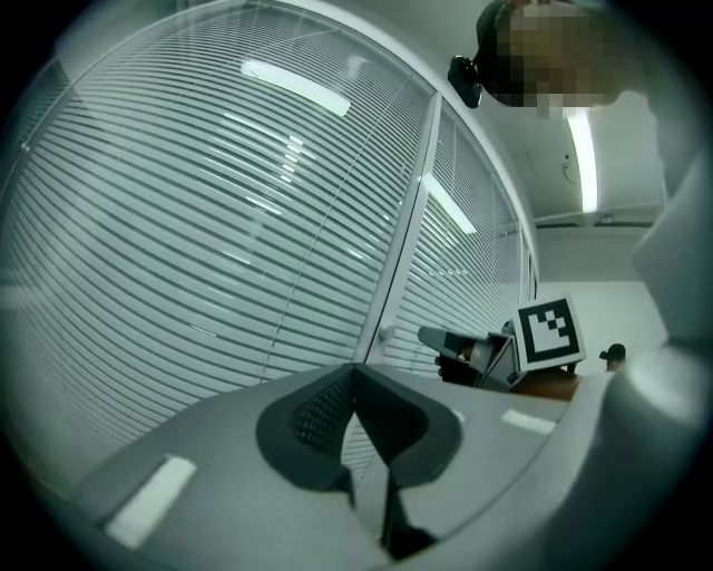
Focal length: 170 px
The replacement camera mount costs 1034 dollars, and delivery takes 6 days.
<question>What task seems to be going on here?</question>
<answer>Someone handling hand-held gripper devices</answer>
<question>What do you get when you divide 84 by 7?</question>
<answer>Dividing 84 by 7 gives 12.</answer>
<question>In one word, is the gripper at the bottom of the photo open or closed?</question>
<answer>Closed</answer>
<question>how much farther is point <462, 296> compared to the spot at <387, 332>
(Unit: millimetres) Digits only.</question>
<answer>217</answer>
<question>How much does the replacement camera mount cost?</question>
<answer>The replacement camera mount costs 1034 dollars.</answer>
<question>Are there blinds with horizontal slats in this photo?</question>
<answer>Yes, there are.</answer>
